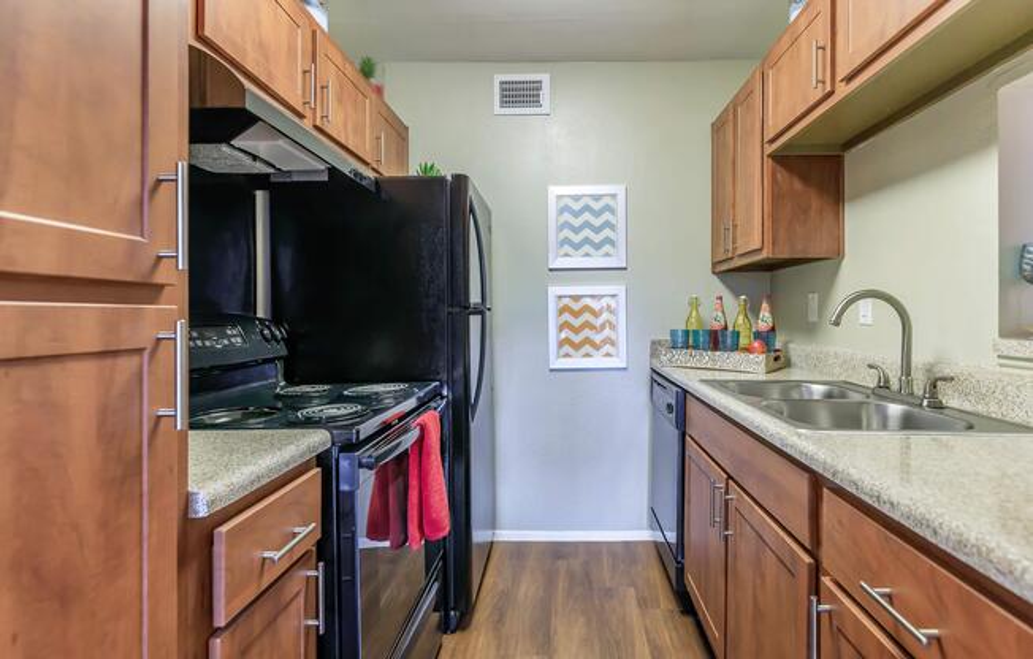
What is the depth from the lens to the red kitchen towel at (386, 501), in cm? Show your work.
Opposite edges: (397, 456), (395, 547)
Physical size parallel to the image plane ≈ 22.5 cm
Size in pixels = √((397 − 395)² + (547 − 456)²) = 91 px
Focal length ≈ 540 px
Distance = focal length × physical size / size in pixels = 540 × 22.5 / 91 = 133.5 cm
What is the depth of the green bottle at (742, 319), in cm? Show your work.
Opposite edges: (738, 297), (748, 351)
Physical size parallel to the image plane ≈ 26.0 cm
Size in pixels = √((748 − 738)² + (351 − 297)²) = 55 px
Distance = focal length × physical size / size in pixels = 540 × 26.0 / 55 = 255.3 cm
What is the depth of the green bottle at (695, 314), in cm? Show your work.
Opposite edges: (693, 295), (693, 329)
Physical size parallel to the image plane ≈ 17.0 cm
Size in pixels = 329 − 295 = 34 px
Distance = focal length × physical size / size in pixels = 540 × 17.0 / 34 = 270.0 cm
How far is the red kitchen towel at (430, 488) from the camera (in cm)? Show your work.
Opposite edges: (429, 410), (429, 541)
Physical size parallel to the image plane ≈ 36.1 cm
Size in pixels = 541 − 410 = 131 px
Distance = focal length × physical size / size in pixels = 540 × 36.1 / 131 = 148.8 cm
